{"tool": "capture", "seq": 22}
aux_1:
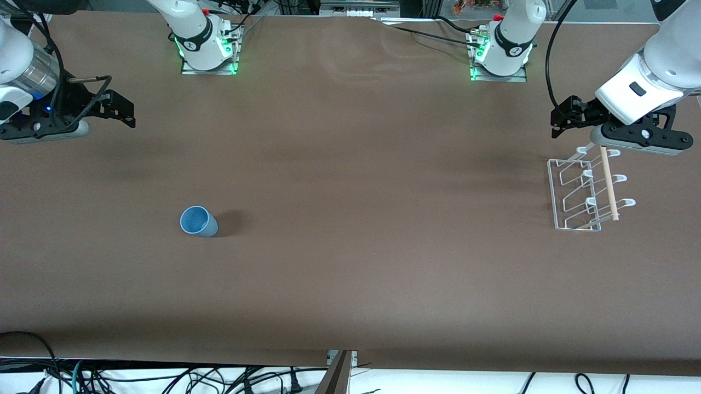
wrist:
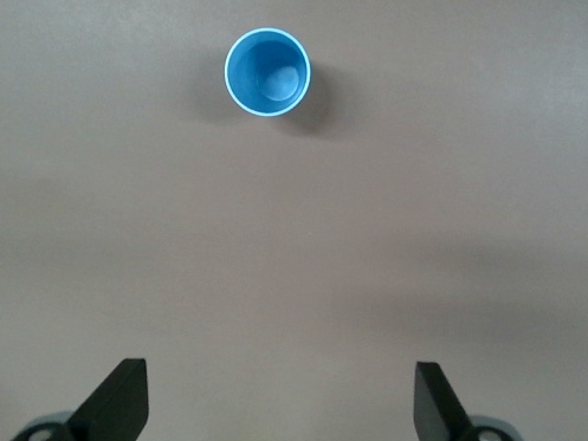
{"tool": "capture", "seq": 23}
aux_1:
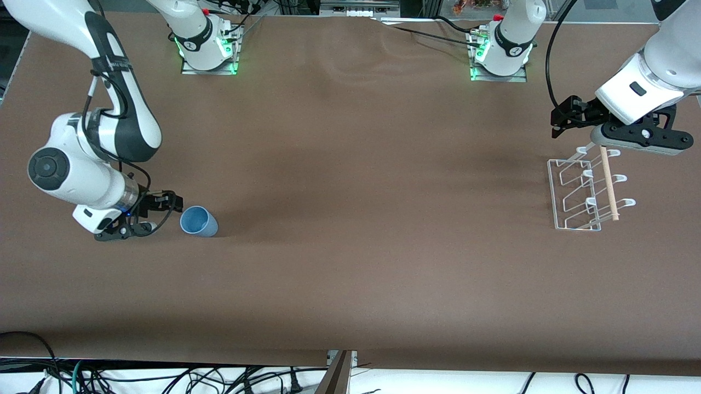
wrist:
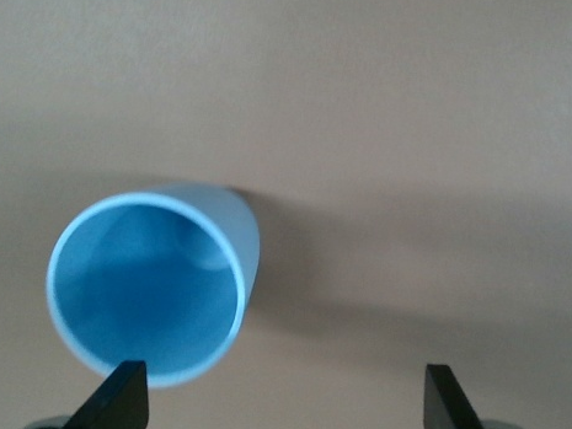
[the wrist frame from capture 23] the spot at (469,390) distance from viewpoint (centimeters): 30
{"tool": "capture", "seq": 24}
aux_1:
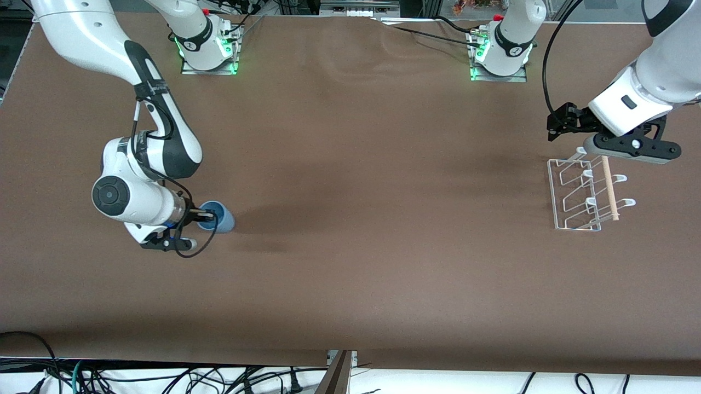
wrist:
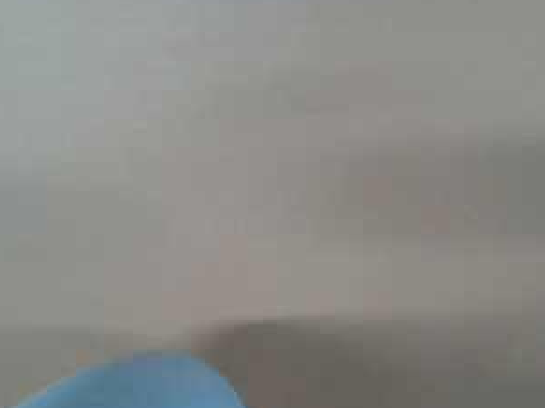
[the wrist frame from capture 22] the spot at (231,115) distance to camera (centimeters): 53
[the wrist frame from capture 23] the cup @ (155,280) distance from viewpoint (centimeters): 27
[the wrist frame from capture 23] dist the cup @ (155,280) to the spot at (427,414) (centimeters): 17
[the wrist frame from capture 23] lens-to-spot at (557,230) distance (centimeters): 27
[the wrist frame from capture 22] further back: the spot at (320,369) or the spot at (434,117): spot at (320,369)
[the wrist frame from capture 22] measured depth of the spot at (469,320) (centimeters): 57
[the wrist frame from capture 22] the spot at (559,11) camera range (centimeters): 48
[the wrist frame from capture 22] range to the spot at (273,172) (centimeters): 54
